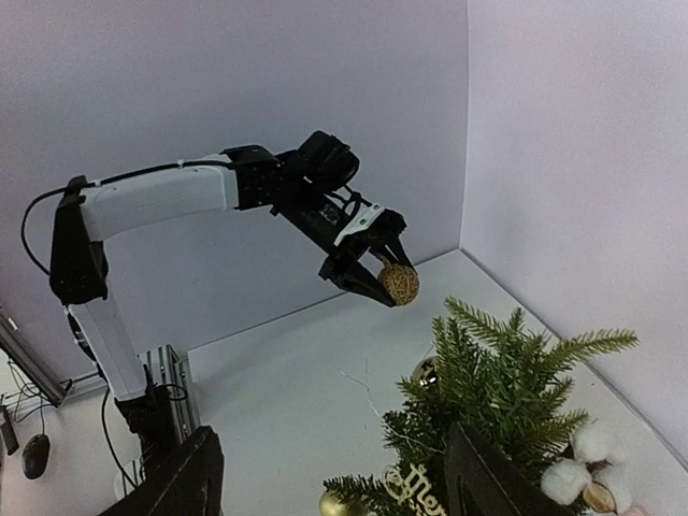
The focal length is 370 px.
Estimate how much forward motion is left before the fingertips come level with the brown twine ball near (400, 280). In cm, please. No need to be exact.

34 centimeters

does the tool need to go right to center on the brown twine ball near (400, 280)
Yes or no?

yes

